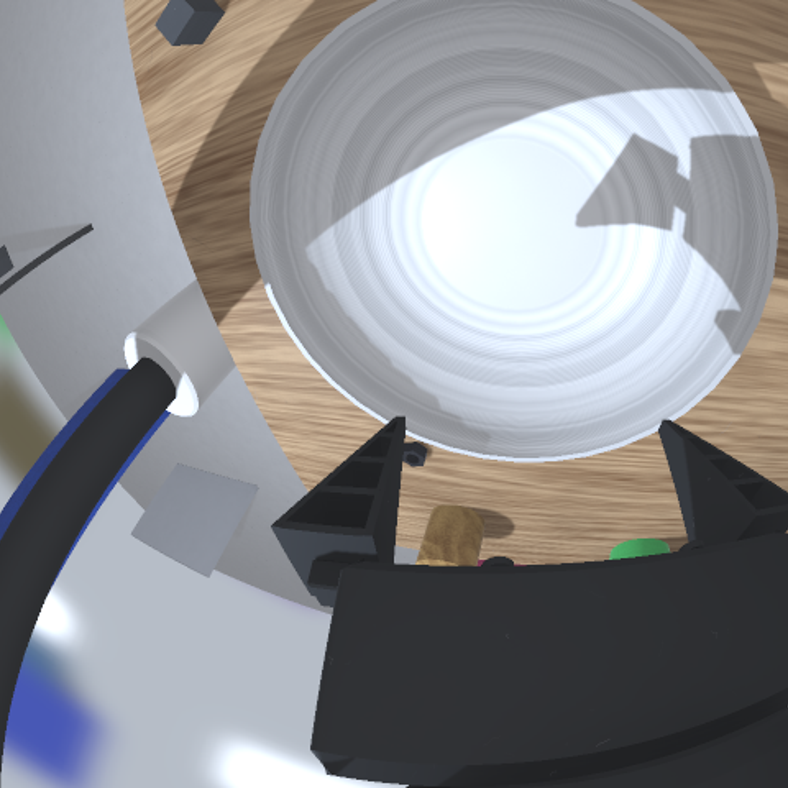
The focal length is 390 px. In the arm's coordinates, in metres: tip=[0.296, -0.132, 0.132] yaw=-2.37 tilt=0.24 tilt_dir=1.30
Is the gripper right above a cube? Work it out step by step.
Cube: pixel (199, 33)
Where the gripper would land: (549, 288)
Offset right in the image ≈ -0.164 m
Offset up in the image ≈ 0.129 m
Image right, in the arm's axes = (cos(yaw), sin(yaw)) = (cos(-2.37), sin(-2.37)) = (-0.717, -0.697)
Image up, in the arm's axes = (-sin(yaw), cos(yaw)) = (0.697, -0.717)
Move = offset right · image right + offset up · image up = -0.164 · (-0.717, -0.697) + 0.129 · (0.697, -0.717) = (0.208, 0.022) m
Goal = tip + move = (0.296, -0.132) + (0.208, 0.022) = (0.504, -0.110) m
Length of the move = √(0.208² + 0.022²) = 0.209 m
Lined up (within 0.02 m)? 0.209 ≥ 0.02, so no
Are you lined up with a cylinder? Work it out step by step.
Cylinder: pixel (452, 537)
Where the gripper would land: (549, 288)
Offset right in the image ≈ -0.035 m
Offset up in the image ≈ -0.195 m
Image right, in the arm's axes = (cos(yaw), sin(yaw)) = (cos(-2.37), sin(-2.37)) = (-0.717, -0.697)
Image up, in the arm's axes = (-sin(yaw), cos(yaw)) = (0.697, -0.717)
Move = offset right · image right + offset up · image up = -0.035 · (-0.717, -0.697) + (-0.195) · (0.697, -0.717) = (-0.111, 0.164) m
Goal = tip + move = (0.296, -0.132) + (-0.111, 0.164) = (0.185, 0.032) m
Length of the move = √((-0.111)² + 0.164²) = 0.198 m
Lined up (within 0.02 m)? 0.198 ≥ 0.02, so no
